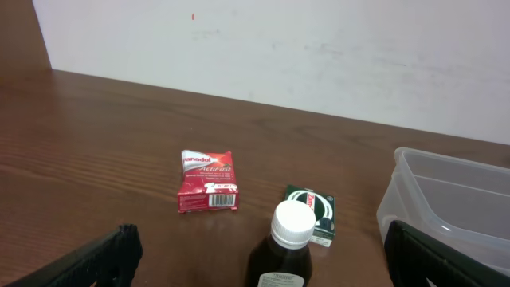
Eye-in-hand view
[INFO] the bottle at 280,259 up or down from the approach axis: Down.
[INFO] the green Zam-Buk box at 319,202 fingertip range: 23.8 cm.
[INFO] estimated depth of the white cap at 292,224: 17.5 cm.
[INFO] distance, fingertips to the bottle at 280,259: 10.5 cm.
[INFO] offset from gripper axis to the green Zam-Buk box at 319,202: Right 7.7 cm; down 13.1 cm.
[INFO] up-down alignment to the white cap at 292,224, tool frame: Down 5.4 cm.
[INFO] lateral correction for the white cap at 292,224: Right 2.5 cm.
